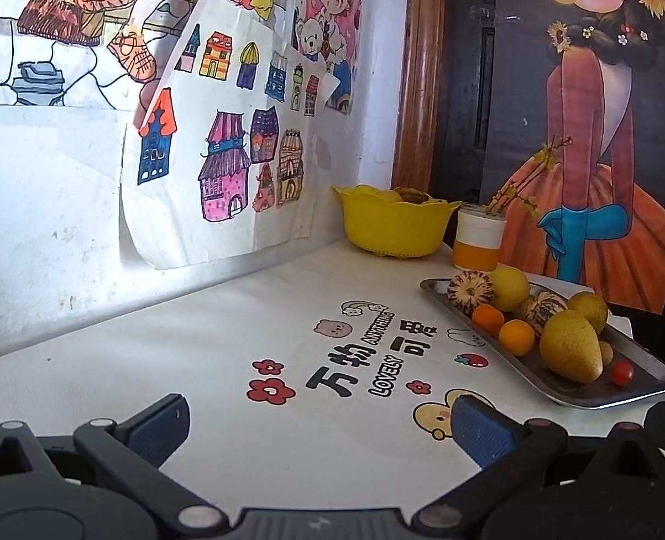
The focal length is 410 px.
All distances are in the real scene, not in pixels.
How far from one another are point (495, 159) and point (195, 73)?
2.544ft

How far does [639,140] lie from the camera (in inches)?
29.97

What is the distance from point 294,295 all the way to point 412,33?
23.28 inches

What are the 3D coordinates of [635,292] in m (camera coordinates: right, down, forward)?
(0.783, 0.043, 0.844)

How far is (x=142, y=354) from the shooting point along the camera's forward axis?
0.779 feet

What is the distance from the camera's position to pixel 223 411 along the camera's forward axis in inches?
8.49

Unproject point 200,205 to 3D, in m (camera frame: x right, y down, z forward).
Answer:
(-0.121, -0.060, 0.362)

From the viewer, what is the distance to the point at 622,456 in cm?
7.0

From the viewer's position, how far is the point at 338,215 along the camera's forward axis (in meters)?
0.716

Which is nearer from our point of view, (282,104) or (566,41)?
(282,104)

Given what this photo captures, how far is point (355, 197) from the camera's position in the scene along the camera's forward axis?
613 millimetres

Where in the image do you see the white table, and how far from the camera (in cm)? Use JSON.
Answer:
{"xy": [184, 358], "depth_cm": 25.5}

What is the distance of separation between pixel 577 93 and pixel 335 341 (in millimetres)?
892

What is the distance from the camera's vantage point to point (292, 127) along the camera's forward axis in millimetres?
498

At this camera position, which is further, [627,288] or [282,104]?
[627,288]

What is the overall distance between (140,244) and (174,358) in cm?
9.4

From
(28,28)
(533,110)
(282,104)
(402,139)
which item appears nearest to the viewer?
(28,28)

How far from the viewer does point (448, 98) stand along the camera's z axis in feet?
2.937
